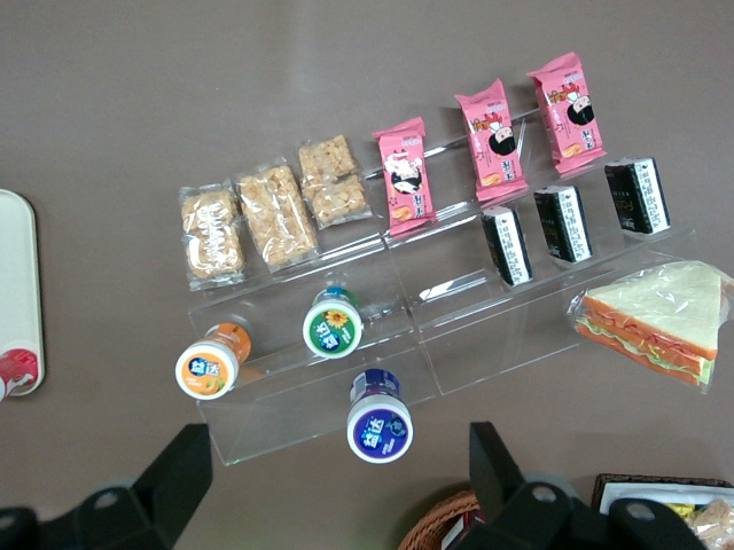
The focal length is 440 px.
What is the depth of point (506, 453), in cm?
11.7
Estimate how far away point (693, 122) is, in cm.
55.9
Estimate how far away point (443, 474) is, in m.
0.628
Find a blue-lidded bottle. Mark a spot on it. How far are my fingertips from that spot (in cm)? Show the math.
Where the fingertips would meet: pixel (344, 427), depth ~ 15.5 cm
Blue-lidded bottle: pixel (379, 426), depth ~ 36.3 cm
Ahead = object depth - fingertip depth = 36.3 - 15.5 = 20.8 cm
Right of the fingertips ~ 1.5 cm
Down from the fingertips ~ 7.1 cm
Total distance = sqrt(ahead**2 + right**2 + down**2) = sqrt(20.8**2 + 1.5**2 + 7.1**2) = 22.0 cm
